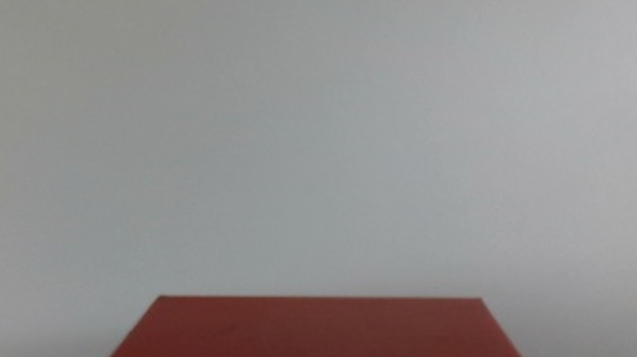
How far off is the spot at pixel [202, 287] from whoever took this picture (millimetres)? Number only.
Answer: 229
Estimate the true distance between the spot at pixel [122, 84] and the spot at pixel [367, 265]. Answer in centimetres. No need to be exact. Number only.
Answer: 9
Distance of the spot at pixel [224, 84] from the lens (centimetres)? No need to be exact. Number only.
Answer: 23
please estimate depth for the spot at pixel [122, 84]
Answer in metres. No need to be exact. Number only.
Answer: 0.23
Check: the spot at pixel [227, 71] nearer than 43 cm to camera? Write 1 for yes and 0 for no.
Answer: 1
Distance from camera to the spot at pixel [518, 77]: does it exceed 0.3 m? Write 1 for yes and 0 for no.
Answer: 0
